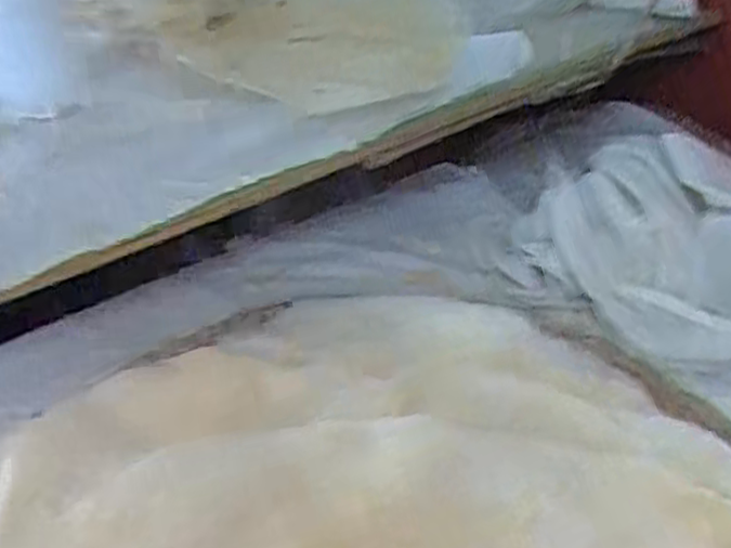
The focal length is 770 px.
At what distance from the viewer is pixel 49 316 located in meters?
0.86

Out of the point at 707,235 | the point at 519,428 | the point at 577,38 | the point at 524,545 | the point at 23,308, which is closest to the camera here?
the point at 524,545

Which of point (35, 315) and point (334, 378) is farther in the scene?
point (35, 315)

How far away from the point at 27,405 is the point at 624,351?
56.0 centimetres

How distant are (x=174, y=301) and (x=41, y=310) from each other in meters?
0.14

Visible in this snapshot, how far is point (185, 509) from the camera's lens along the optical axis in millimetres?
593

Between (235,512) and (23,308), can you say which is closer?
(235,512)

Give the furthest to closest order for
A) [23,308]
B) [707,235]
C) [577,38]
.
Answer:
1. [577,38]
2. [23,308]
3. [707,235]

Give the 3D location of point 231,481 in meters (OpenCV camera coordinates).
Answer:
(-0.105, 0.163, 0.611)

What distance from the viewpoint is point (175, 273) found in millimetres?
866

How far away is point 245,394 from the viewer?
69.7cm

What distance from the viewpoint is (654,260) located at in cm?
73.2

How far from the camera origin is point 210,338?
762 mm

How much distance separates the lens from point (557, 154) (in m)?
0.97

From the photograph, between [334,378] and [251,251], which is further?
[251,251]

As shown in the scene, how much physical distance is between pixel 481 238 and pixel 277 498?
0.41 meters

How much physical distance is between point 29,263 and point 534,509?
1.640 feet

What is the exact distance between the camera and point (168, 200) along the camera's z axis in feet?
2.31

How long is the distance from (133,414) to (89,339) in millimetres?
160

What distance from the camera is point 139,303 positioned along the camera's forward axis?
86.6 cm

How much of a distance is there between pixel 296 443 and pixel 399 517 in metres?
0.11

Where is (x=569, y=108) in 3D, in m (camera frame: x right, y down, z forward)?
(0.249, -0.202, 0.935)

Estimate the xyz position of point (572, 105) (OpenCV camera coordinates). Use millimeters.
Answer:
(252, -205, 930)
